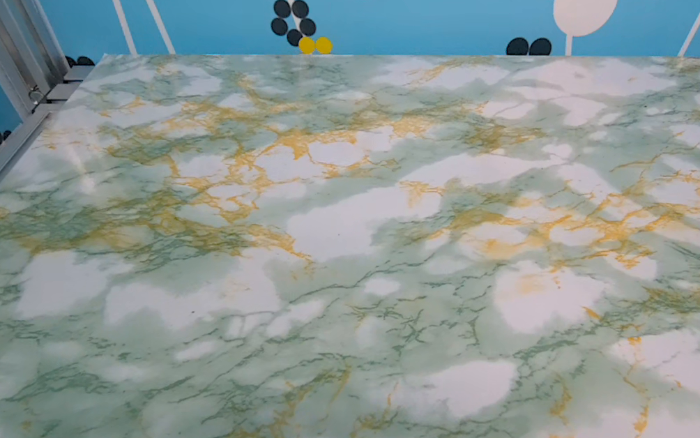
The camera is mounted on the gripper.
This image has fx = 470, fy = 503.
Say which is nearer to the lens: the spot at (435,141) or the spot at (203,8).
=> the spot at (435,141)
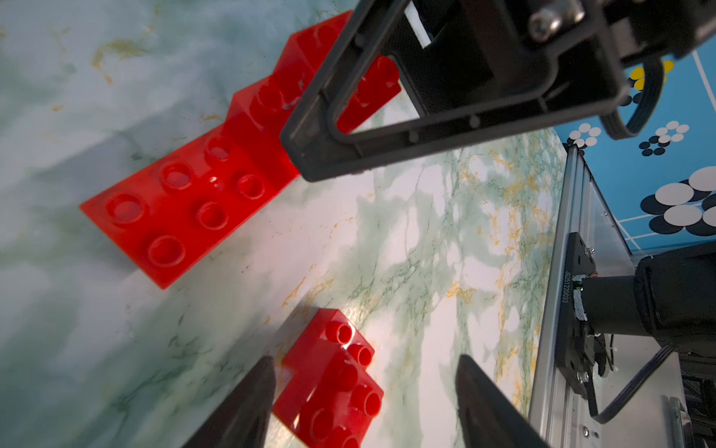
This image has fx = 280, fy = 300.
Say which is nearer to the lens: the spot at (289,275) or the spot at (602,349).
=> the spot at (289,275)
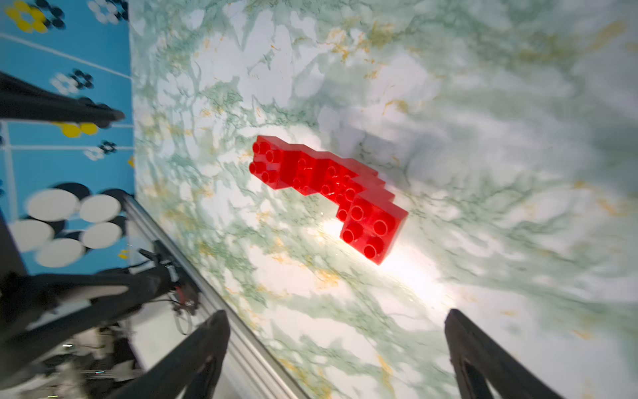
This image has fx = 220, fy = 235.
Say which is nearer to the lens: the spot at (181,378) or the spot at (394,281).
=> the spot at (181,378)
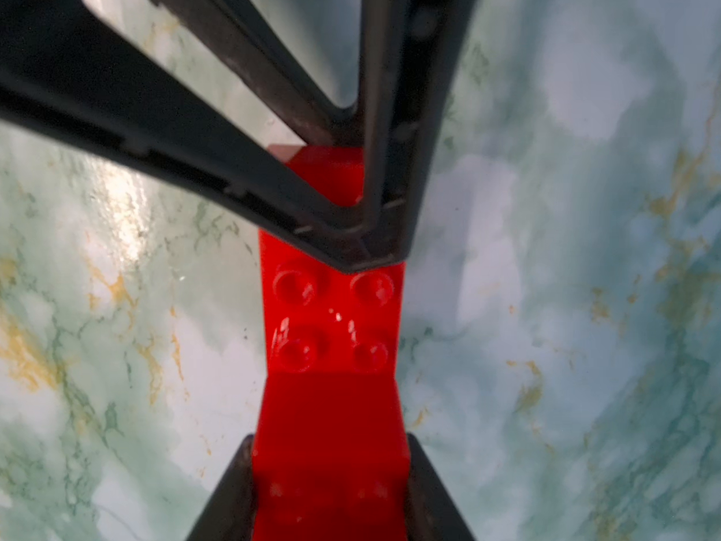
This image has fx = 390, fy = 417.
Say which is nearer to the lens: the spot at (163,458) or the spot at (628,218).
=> the spot at (628,218)
